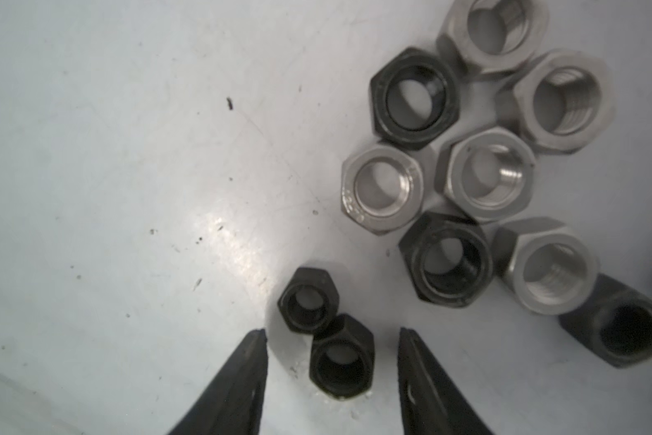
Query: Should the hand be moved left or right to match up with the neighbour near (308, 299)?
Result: My answer: left.
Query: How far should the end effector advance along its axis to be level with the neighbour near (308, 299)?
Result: About 0.006m, forward only.
